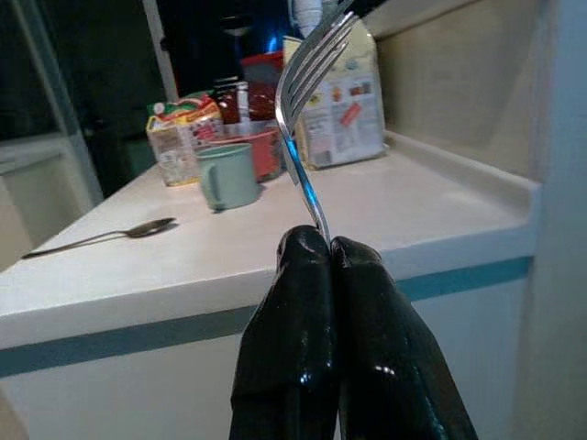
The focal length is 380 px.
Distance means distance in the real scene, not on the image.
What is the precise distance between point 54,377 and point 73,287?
3.75 inches

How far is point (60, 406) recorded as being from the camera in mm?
391

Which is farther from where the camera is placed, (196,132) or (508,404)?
(196,132)

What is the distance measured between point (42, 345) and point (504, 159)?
49.4cm

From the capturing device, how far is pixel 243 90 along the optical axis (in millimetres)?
717

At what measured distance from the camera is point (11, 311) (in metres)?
0.34

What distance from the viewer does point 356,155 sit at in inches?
26.43

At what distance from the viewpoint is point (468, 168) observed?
43.7 cm

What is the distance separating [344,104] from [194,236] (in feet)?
1.15

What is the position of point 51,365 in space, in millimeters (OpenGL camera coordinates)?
(-245, -145, -372)

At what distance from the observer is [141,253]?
433 mm

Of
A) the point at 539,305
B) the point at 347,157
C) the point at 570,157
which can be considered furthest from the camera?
the point at 347,157

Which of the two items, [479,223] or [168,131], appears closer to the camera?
[479,223]

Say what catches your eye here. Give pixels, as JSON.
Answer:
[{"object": "fork", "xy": [289, 94]}]

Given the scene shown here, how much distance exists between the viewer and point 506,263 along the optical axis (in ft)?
1.24

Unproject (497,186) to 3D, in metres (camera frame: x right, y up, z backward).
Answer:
(0.206, 0.035, -0.384)

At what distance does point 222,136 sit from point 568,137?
1.882 ft

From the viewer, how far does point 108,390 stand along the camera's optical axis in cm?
39.0
